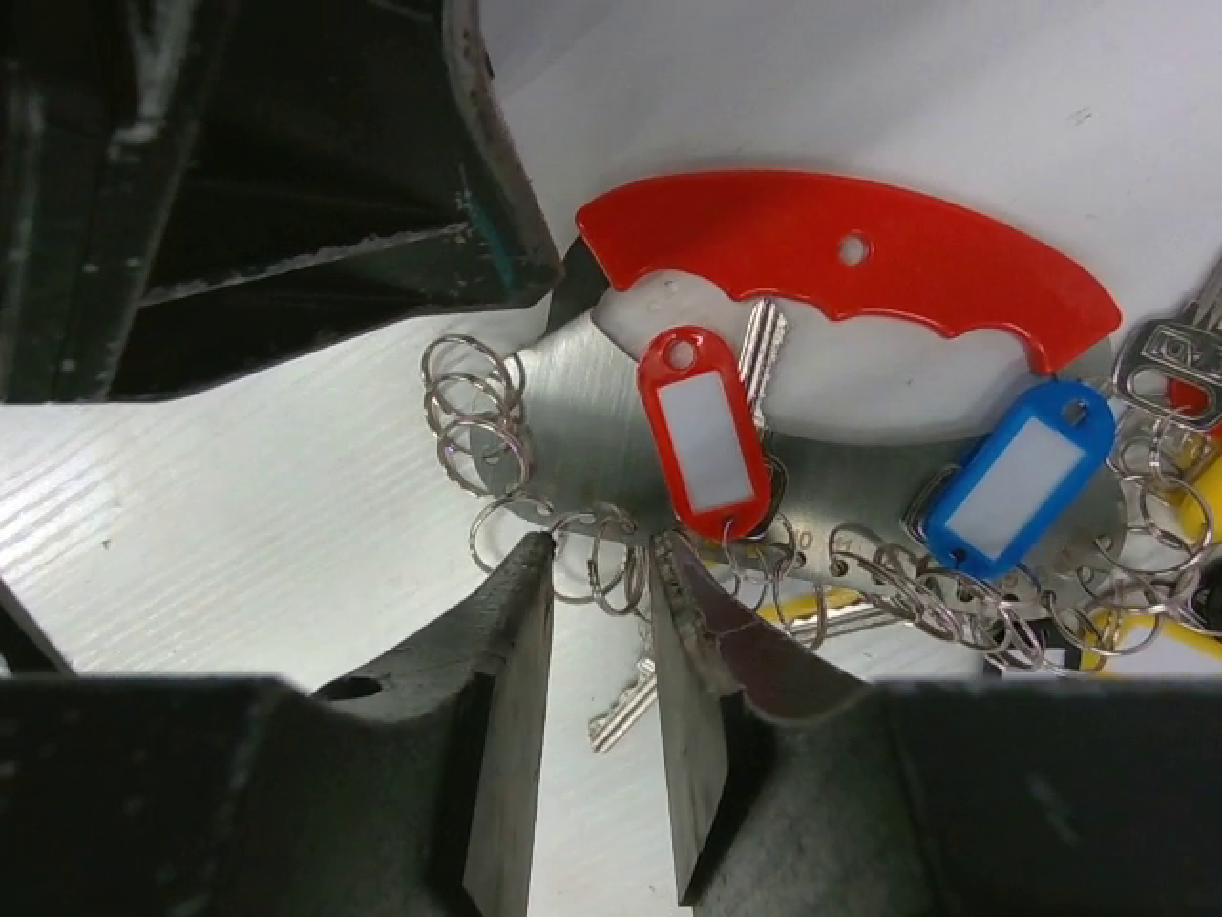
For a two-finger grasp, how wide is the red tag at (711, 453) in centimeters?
2.1cm
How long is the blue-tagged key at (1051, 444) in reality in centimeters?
4.8cm
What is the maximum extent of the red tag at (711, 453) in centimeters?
4.8cm
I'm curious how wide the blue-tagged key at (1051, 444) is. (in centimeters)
2.3cm
